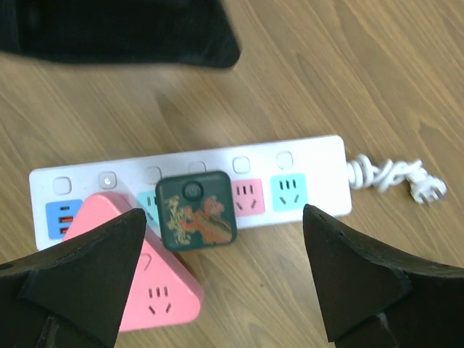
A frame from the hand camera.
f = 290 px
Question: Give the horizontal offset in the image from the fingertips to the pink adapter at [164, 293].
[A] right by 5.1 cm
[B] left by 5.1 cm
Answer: B

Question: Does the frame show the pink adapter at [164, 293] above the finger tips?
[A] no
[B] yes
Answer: A

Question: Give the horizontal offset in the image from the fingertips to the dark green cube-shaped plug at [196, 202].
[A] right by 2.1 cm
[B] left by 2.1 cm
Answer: B

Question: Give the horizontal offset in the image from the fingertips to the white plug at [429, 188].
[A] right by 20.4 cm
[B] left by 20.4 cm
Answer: A

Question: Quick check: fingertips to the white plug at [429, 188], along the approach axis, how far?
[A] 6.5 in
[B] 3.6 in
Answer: B

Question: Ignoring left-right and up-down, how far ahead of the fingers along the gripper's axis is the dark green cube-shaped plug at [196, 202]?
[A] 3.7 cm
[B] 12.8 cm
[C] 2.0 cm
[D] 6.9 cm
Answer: A

